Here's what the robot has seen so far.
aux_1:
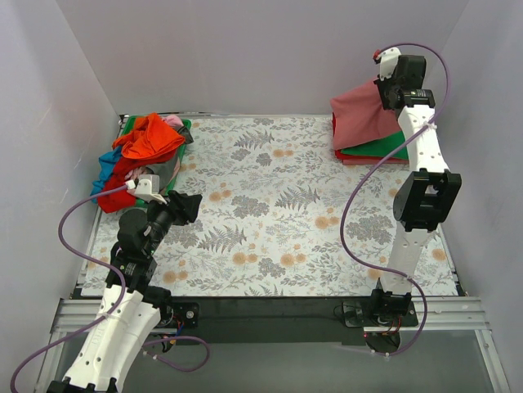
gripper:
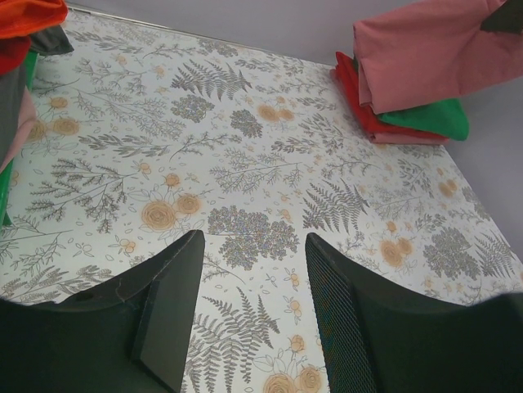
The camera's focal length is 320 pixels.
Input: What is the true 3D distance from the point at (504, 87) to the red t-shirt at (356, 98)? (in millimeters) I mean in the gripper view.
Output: About 350 mm
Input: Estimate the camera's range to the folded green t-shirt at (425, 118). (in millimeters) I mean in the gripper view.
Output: About 649 mm
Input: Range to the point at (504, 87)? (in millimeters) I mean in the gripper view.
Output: About 704 mm
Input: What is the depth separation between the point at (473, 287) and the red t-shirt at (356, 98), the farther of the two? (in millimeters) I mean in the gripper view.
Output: About 105 mm
